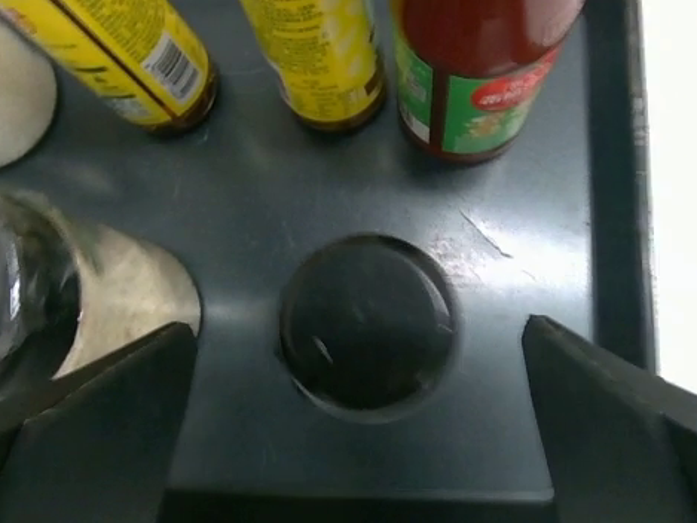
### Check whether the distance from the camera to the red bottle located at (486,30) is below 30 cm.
Yes.

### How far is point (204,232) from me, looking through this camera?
24.6 cm.

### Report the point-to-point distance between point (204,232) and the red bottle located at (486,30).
14.9 cm.

